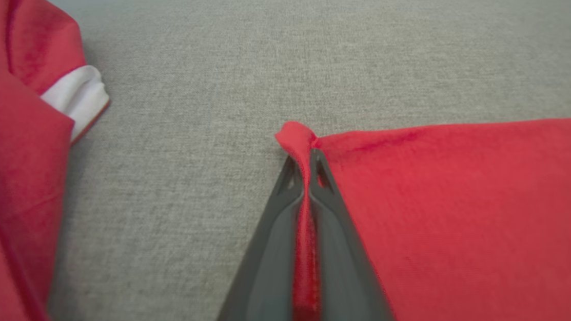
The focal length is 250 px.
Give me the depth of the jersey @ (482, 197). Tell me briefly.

Around 3.4 in.

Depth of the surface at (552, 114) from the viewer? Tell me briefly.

Maybe 4.1 in.

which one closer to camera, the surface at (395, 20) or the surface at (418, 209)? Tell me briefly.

The surface at (418, 209), I think.

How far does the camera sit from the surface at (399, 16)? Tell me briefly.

About 6.3 in.

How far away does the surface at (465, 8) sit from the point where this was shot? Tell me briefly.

6.4 in from the camera.

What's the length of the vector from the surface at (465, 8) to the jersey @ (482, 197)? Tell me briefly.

Best guess: 6.1 in.

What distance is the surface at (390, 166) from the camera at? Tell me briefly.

Roughly 3.8 in.

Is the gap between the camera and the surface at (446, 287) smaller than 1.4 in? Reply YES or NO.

NO

